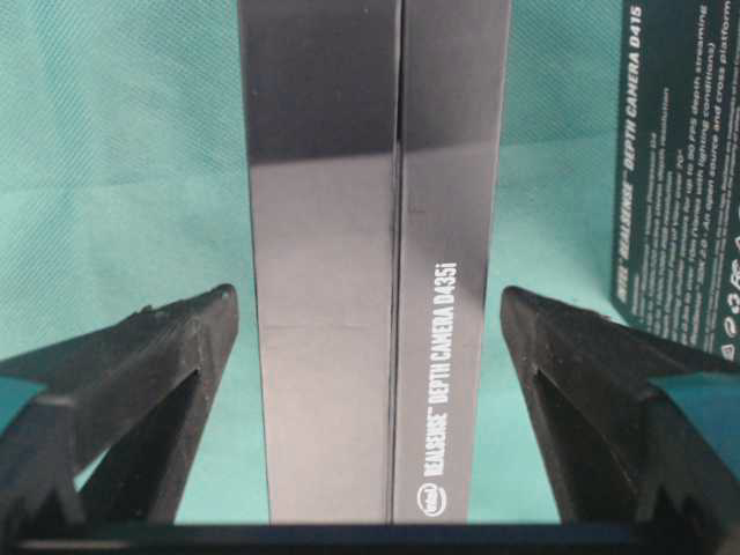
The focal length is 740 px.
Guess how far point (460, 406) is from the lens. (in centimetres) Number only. 18.0
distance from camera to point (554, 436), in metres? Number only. 0.133
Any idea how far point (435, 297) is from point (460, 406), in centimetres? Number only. 3.2
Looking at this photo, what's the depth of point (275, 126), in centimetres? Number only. 14.5
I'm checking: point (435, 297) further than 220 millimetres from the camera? no
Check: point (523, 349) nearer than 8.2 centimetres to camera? no
